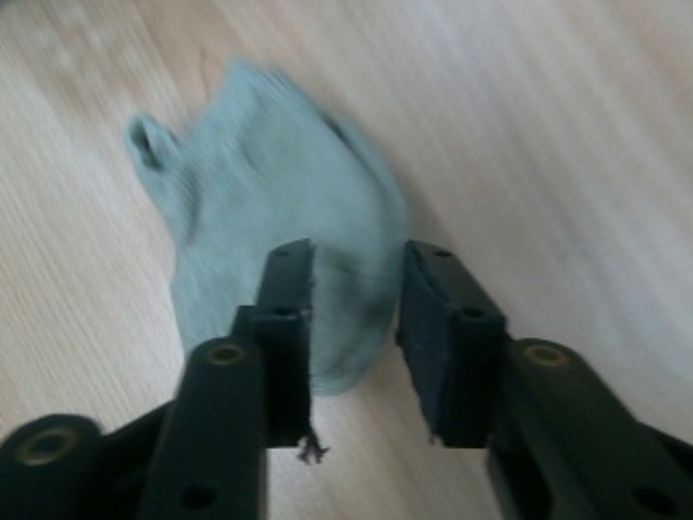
sensor-to-point at (x=596, y=300) distance = 14 centimetres
depth to the point at (x=343, y=98) = 15 centimetres
camera distance difference the point at (x=237, y=33) vs the point at (x=531, y=492) = 8 centimetres
estimated depth of the point at (x=182, y=440) = 5 centimetres
lens-to-point at (x=544, y=33) distance = 15 centimetres
